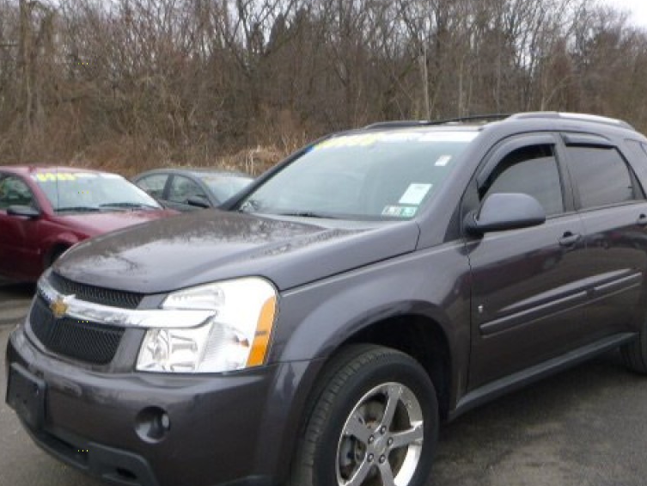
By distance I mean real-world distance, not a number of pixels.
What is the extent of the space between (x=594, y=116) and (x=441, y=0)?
35.1 m

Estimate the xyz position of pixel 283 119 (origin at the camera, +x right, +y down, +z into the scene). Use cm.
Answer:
(-175, -549, 3154)

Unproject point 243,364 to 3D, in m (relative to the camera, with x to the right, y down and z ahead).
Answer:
(-0.28, 0.42, 2.49)

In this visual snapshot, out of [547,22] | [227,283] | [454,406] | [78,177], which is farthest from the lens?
[547,22]

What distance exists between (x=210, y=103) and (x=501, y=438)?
26.1m

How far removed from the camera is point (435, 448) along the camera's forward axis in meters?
3.08

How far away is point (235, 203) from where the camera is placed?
4103 mm

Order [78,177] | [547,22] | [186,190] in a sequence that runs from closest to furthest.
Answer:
1. [78,177]
2. [186,190]
3. [547,22]

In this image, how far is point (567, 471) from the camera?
3449 mm

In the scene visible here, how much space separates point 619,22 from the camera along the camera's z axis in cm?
4509

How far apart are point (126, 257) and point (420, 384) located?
1318 mm

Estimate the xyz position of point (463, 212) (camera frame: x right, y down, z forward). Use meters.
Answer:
(0.65, -0.14, 3.31)

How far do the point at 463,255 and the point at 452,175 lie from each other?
0.41 m

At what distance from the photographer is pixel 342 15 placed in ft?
120

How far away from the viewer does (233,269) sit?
2.65 m

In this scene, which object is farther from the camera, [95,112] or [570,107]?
[570,107]

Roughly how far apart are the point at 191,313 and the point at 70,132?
68.1 feet

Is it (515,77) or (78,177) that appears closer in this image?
(78,177)

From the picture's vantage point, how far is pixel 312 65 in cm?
3568

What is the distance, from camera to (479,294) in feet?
10.6

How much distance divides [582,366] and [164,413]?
359cm

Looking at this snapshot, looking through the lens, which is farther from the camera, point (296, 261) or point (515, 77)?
point (515, 77)

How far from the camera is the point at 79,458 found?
103 inches
